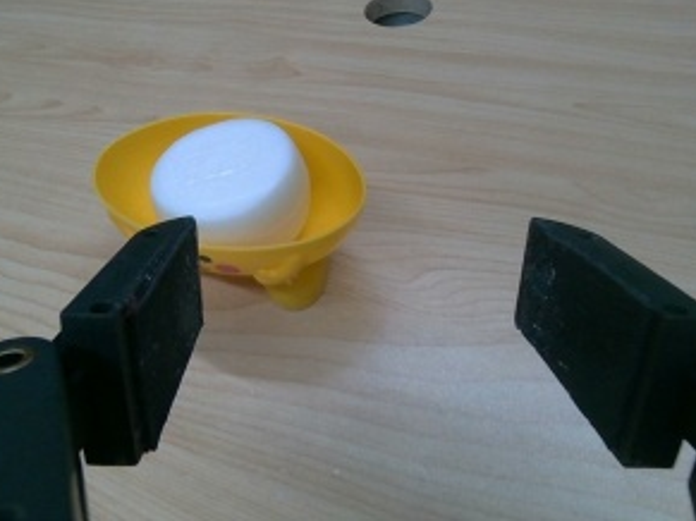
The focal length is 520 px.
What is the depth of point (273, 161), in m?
0.210
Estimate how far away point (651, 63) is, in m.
0.312
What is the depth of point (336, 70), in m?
0.350
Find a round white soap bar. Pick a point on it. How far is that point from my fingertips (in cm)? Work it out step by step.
Where the fingertips would meet: pixel (358, 264), depth ≈ 11.2 cm
Round white soap bar: pixel (228, 180), depth ≈ 20.7 cm
Forward = object depth − fingertip depth = 20.7 − 11.2 = 9.5 cm
Right of the fingertips ≈ -4.4 cm
Down from the fingertips ≈ -2.8 cm
Straight-line distance = √(forward² + right² + down²) = √(9.5² + (-4.4)² + (-2.8)²) = 10.8 cm
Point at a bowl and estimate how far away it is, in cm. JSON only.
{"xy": [288, 266], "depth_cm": 20.2}
